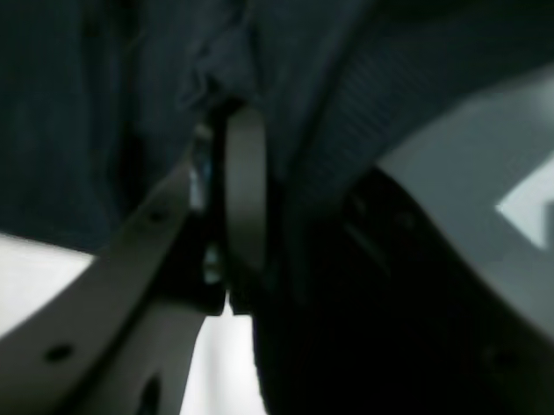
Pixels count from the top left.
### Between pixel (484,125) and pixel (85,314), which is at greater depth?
pixel (484,125)

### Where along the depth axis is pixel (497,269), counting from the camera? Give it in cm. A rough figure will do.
approx. 17 cm

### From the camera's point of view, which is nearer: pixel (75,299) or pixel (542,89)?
pixel (75,299)

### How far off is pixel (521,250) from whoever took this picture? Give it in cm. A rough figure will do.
approx. 17 cm

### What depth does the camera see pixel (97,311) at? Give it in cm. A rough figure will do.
approx. 7 cm

